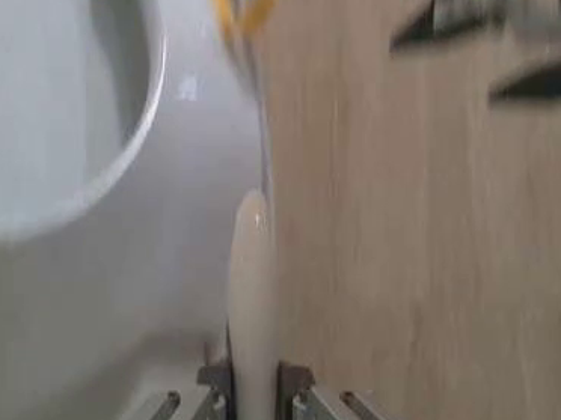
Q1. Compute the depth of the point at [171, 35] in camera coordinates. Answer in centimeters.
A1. 29.5 cm from the camera.

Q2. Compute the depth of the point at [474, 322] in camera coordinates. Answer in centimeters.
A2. 58.8 cm from the camera.

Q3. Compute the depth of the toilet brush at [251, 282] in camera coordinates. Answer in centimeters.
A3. 18.7 cm from the camera.

